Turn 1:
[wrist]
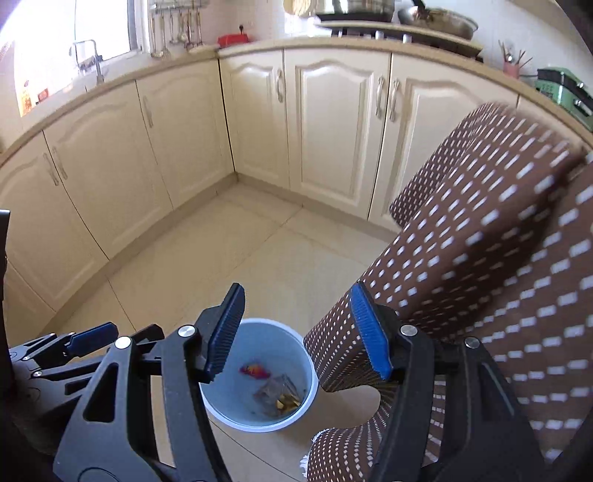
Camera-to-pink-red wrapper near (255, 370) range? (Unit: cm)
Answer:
55.8
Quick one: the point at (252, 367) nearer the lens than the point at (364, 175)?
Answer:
yes
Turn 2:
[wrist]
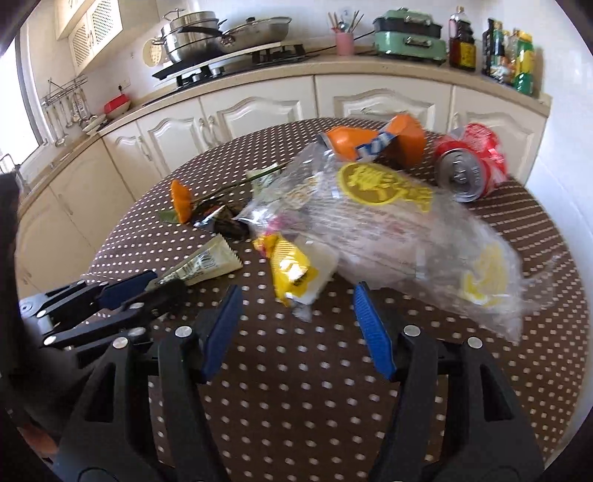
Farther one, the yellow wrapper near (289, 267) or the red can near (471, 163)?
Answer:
red can
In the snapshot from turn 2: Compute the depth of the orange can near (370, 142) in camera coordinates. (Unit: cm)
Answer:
17.1
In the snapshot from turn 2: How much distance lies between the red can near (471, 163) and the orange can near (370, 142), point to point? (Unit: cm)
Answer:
9.5
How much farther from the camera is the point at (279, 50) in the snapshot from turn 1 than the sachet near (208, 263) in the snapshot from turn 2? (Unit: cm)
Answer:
49.7
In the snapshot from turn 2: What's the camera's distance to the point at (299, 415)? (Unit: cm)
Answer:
9.0
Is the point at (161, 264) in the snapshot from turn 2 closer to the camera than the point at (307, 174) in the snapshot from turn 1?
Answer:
yes
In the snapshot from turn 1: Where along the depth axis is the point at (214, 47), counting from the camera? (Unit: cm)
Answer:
106.4
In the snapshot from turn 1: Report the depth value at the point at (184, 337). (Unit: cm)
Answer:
6.7
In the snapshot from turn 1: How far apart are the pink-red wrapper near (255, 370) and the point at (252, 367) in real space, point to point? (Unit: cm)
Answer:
1.3
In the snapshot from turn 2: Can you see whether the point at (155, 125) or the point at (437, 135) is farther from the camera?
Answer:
point at (155, 125)
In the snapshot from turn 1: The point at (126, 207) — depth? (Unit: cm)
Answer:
79.6
